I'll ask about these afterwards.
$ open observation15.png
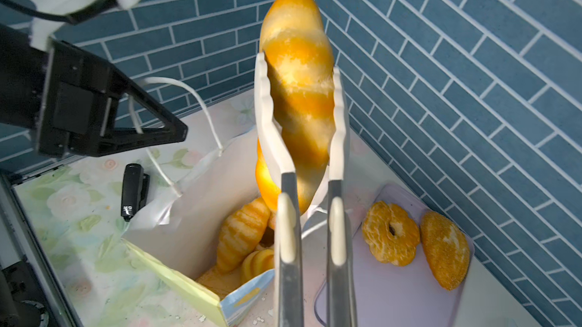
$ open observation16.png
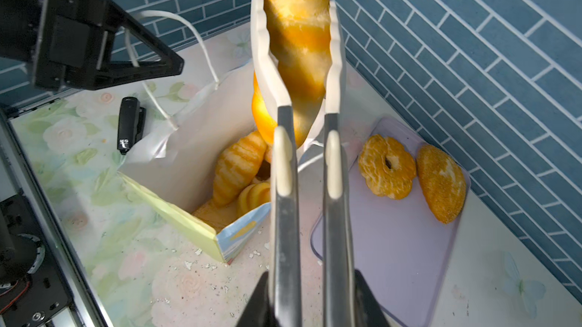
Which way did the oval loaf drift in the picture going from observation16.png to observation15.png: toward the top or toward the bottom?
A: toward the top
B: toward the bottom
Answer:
B
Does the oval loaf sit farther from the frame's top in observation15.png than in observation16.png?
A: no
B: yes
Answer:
B
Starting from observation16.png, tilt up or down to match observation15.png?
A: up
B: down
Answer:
A
